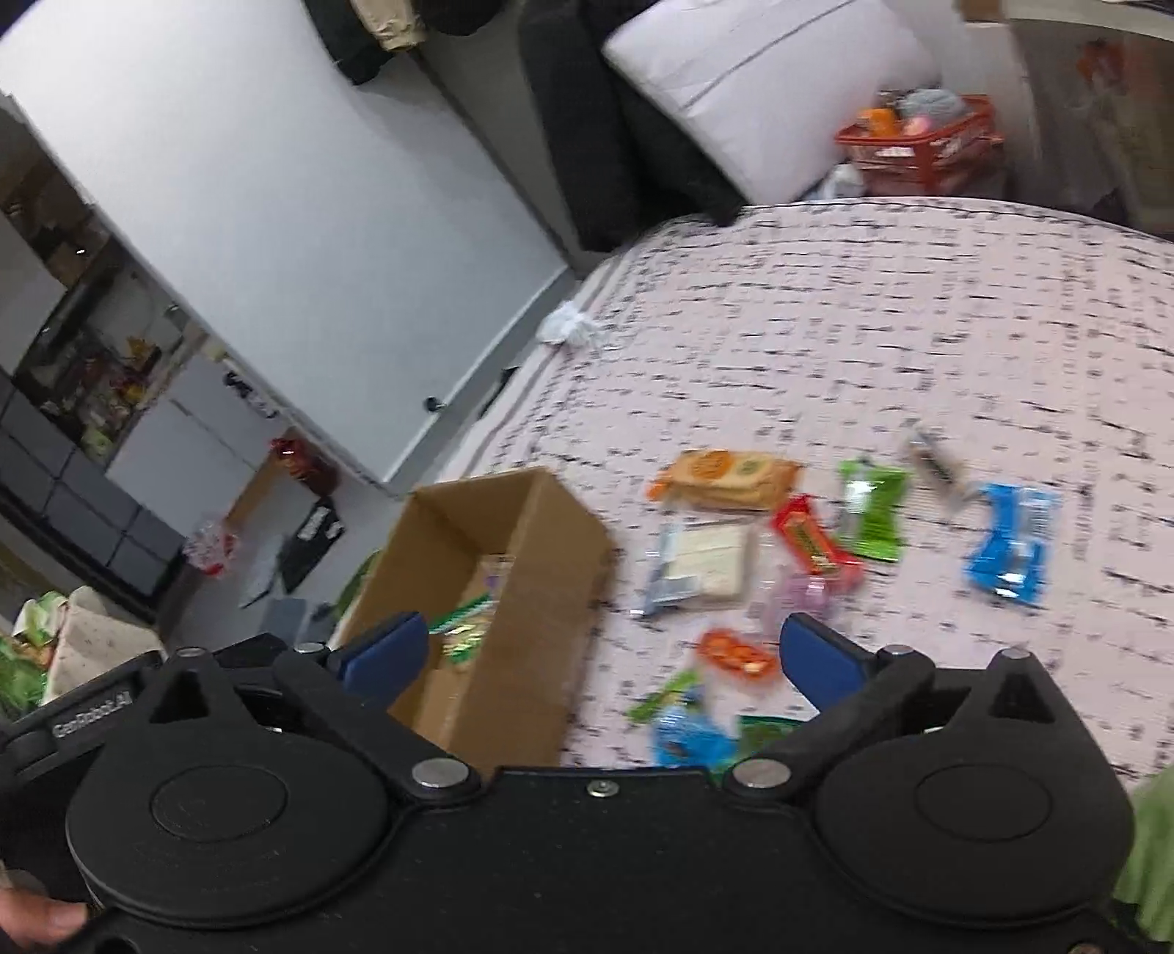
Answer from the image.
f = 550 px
Q: distance camera the red basket
Answer in meters.
A: That's 0.392 metres.
Q: distance camera the blue packet at 1012,543
Answer in meters.
A: That's 0.221 metres.
Q: distance camera the red bar
Answer in meters.
A: That's 0.301 metres.
Q: distance camera the orange cracker pack
Answer in meters.
A: That's 0.356 metres.
Q: distance camera the green packet at 869,505
Answer in meters.
A: That's 0.281 metres.
